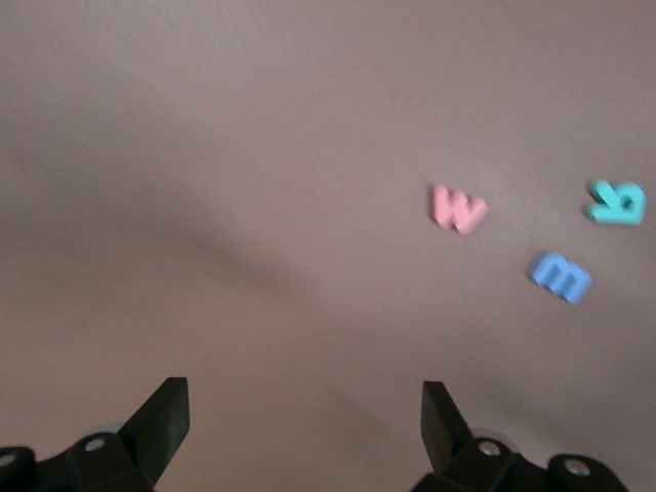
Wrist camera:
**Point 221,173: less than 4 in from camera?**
no

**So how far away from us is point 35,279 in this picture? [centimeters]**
around 27.5 cm

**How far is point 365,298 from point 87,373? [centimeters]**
around 21.1 cm

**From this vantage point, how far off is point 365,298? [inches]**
around 11.2 in

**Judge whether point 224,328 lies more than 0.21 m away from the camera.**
yes

